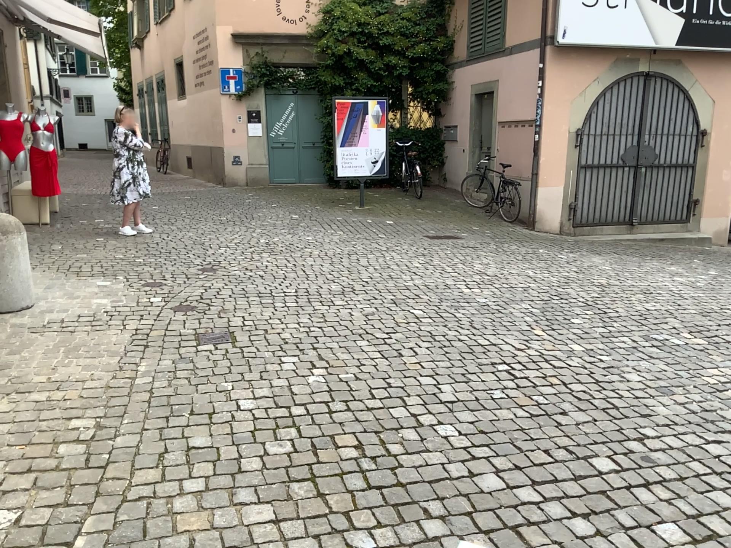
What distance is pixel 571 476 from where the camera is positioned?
102 inches

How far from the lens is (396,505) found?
232 centimetres

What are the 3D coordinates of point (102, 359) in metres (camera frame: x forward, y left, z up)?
(3.57, 1.52, -0.50)

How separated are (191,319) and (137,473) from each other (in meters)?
2.06

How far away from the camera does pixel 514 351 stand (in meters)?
4.15

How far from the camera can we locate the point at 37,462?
245 centimetres

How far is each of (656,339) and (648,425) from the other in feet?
5.76

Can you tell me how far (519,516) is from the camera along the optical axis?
230 centimetres

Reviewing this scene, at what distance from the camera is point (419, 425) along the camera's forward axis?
2.96 m

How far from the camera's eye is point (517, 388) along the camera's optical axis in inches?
138

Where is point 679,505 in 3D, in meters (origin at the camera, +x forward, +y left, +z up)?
(2.44, -1.29, -0.93)

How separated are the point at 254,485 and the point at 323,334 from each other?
6.23 feet

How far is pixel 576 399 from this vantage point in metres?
3.40

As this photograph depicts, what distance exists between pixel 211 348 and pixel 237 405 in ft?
2.84

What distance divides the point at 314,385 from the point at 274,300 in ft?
5.71

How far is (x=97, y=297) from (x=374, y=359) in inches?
97.3

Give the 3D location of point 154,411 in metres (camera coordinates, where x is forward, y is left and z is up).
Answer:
(2.96, 1.00, -0.67)

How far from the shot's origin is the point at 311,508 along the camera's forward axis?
2273mm
